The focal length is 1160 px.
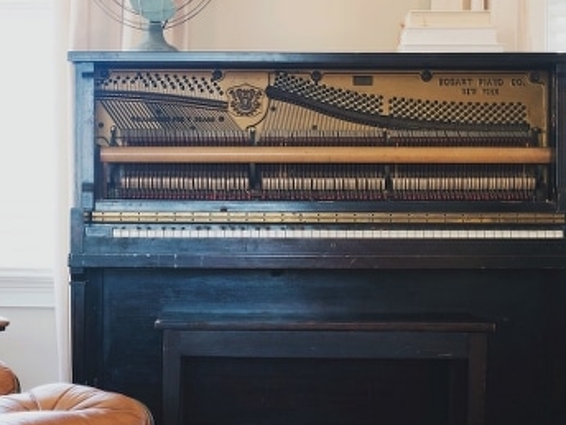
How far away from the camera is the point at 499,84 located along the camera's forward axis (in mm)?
3687

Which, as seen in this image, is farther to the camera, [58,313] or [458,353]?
[58,313]

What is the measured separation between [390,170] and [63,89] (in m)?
1.20

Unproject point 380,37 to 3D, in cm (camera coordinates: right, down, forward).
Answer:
(35, -63, 425)

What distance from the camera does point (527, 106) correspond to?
3.69 metres

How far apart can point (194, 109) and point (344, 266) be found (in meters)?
0.68

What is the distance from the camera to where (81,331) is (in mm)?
3401

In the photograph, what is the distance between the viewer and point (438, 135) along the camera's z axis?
3.64m

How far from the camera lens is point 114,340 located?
139 inches

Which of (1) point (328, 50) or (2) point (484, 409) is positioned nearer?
(2) point (484, 409)

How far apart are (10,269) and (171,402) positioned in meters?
1.21

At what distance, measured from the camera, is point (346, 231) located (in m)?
3.45

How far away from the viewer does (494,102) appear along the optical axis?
145 inches

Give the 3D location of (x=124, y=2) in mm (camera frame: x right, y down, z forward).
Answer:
(-550, -730, 4002)

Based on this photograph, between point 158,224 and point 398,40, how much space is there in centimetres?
129

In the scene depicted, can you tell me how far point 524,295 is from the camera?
3.64m

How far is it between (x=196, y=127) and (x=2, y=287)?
3.64 ft

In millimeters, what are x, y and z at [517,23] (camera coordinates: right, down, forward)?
(801, -648, 4111)

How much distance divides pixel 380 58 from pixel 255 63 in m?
0.38

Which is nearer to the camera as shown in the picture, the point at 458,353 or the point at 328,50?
the point at 458,353

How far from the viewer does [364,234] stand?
346 centimetres
